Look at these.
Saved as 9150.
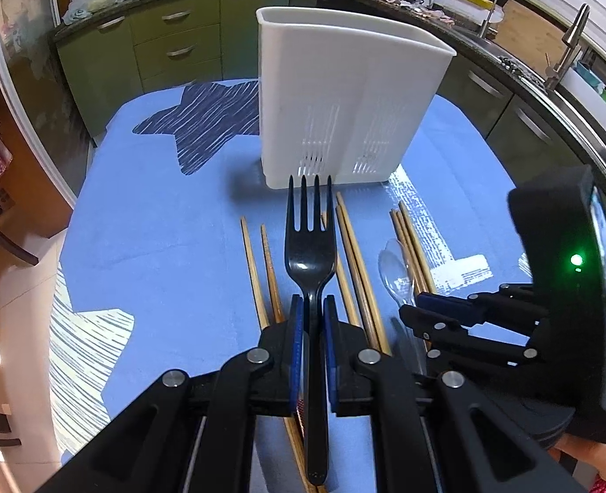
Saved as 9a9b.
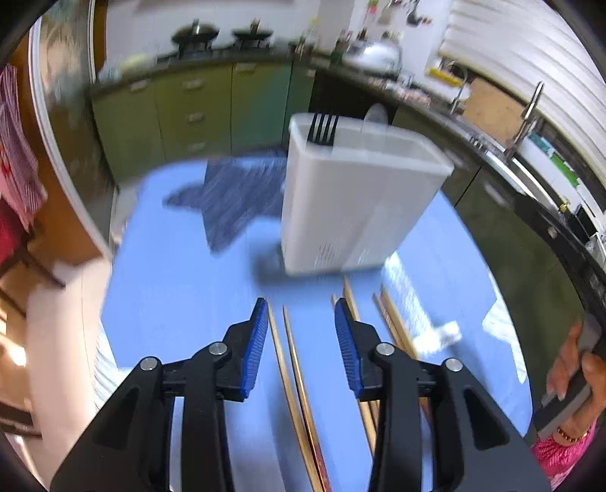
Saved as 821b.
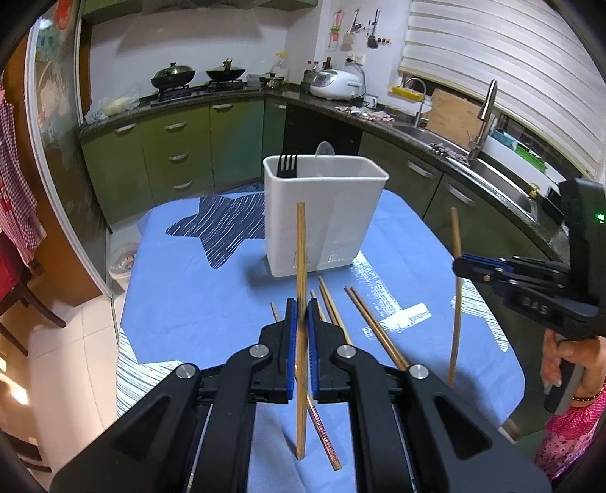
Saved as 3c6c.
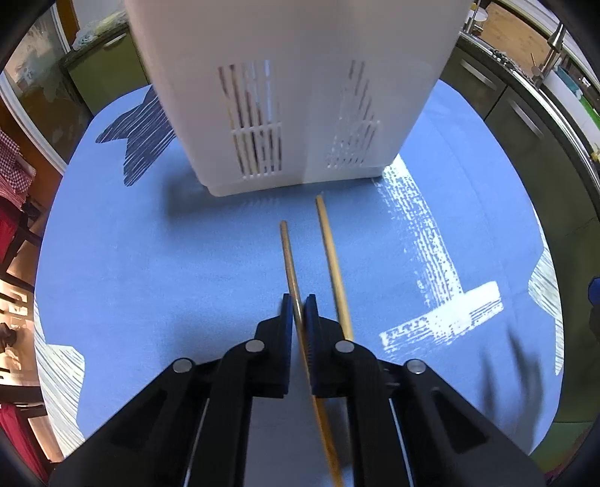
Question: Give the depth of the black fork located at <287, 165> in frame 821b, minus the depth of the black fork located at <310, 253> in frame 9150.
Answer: 14.4 centimetres.

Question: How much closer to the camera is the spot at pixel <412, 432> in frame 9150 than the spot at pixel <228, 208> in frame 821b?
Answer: 39.3 centimetres.

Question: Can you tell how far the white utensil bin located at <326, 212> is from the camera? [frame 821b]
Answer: About 26.5 centimetres.

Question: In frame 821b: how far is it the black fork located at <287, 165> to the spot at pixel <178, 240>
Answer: About 23.1 centimetres.

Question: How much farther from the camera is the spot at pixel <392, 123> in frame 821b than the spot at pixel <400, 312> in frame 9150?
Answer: 75.9 centimetres.

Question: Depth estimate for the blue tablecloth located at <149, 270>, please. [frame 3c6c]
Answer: About 13.2 centimetres.

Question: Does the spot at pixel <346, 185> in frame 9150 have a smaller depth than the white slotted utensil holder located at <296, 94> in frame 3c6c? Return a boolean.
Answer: False

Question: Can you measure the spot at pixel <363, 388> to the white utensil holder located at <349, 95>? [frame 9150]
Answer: About 17.7 centimetres.

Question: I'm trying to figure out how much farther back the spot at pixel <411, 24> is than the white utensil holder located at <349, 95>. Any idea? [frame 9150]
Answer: About 44.1 centimetres.

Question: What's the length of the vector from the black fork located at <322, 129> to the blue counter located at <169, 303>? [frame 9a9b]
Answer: About 23.0 centimetres.

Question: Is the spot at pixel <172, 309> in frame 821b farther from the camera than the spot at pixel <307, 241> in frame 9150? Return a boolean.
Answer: True

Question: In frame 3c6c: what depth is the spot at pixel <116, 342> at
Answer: About 11.2 centimetres.

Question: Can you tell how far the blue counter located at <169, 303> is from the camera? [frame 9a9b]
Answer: About 21.8 centimetres.

